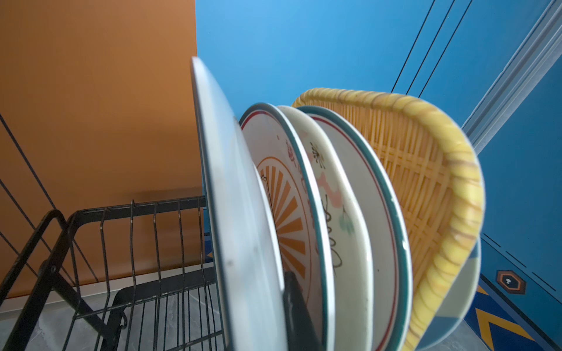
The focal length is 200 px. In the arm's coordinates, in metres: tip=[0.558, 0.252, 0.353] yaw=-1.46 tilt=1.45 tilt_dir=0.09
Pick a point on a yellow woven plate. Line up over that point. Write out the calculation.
Yellow woven plate: pixel (422, 146)
Where the gripper would land: (276, 283)
Offset right in the image ≈ 0.074 m
Offset up in the image ≈ 0.047 m
Image right, in the arm's axes = (cos(yaw), sin(yaw)) = (cos(-1.46), sin(-1.46)) = (0.111, -0.994)
Image up, in the arm's axes = (-sin(yaw), cos(yaw)) = (0.994, 0.111)
Move = offset right × image right + offset up × image up = 0.074 × (0.111, -0.994) + 0.047 × (0.994, 0.111) = (0.055, -0.068) m
New position = tip + move = (0.558, 0.252) + (0.055, -0.068) = (0.613, 0.184) m
Length of the move = √(0.055² + (-0.068)²) = 0.087 m
Lined up before the move (within 0.02 m)? 0.087 ≥ 0.02, so no
